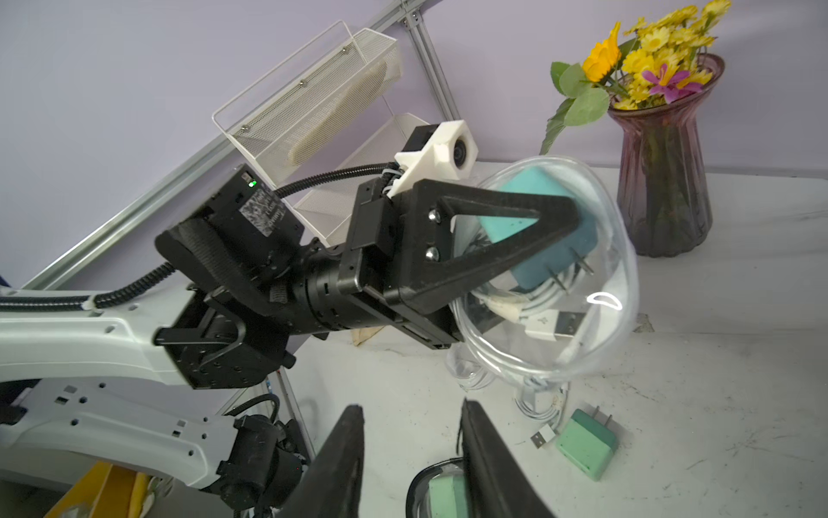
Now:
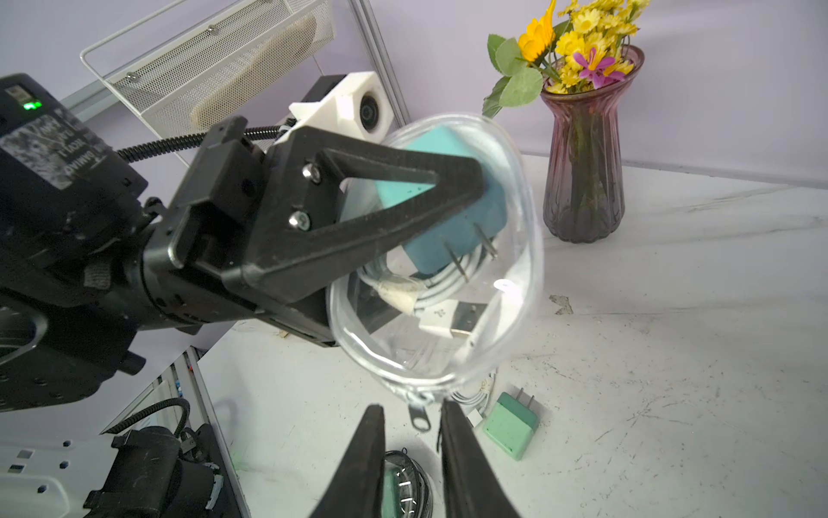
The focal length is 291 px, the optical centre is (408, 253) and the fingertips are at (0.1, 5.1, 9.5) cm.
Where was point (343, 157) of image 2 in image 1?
[457, 202]
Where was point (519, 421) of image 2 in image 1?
[597, 439]
